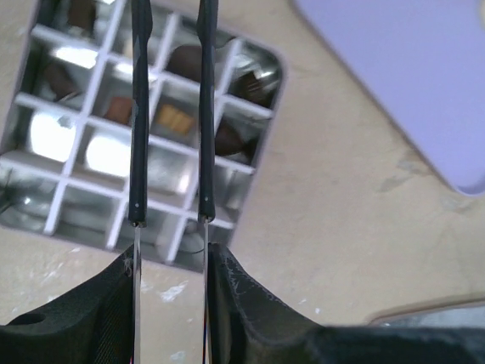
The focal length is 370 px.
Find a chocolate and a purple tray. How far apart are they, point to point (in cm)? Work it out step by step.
Chocolate: pixel (59, 79), depth ~ 26.1 cm
Purple tray: pixel (453, 78), depth ~ 36.2 cm
Gap across the image ~ 35.7 cm
Depth gap = 36.2 - 26.1 = 10.1 cm
Distance = sqrt(gap across the image**2 + depth gap**2) = sqrt(35.7**2 + 10.1**2) = 37.1 cm
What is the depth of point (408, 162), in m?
0.372
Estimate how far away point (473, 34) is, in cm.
35.8
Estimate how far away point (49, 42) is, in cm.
24.4
